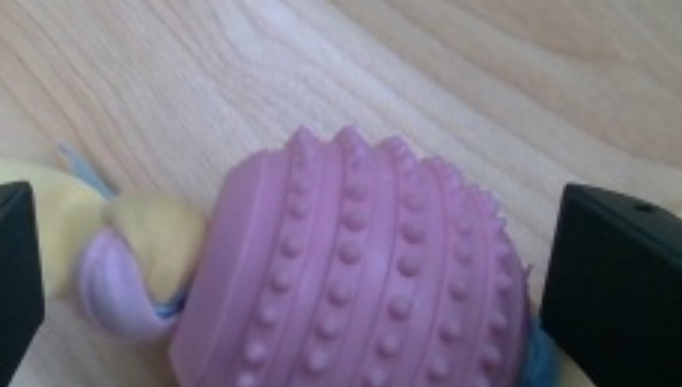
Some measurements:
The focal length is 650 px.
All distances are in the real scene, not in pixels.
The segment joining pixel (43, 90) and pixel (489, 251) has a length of 106 millimeters.
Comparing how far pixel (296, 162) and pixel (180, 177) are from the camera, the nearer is pixel (296, 162).
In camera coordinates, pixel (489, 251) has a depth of 93 millimeters.
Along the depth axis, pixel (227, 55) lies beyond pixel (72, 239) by 47 millimeters.
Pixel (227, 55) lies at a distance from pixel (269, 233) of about 79 millimeters.
